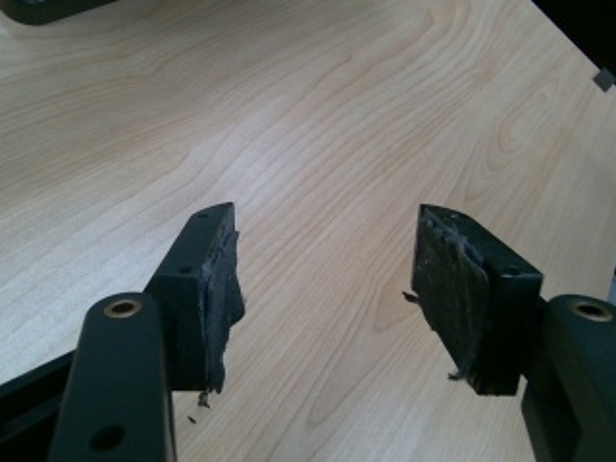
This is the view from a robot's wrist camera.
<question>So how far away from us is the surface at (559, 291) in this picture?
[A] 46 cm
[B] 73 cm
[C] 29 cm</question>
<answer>C</answer>
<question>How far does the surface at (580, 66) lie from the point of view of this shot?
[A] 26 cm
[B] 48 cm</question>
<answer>B</answer>
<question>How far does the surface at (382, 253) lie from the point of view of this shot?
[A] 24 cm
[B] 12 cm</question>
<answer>A</answer>
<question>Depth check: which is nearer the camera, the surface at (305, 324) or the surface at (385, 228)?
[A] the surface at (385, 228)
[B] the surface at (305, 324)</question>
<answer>B</answer>
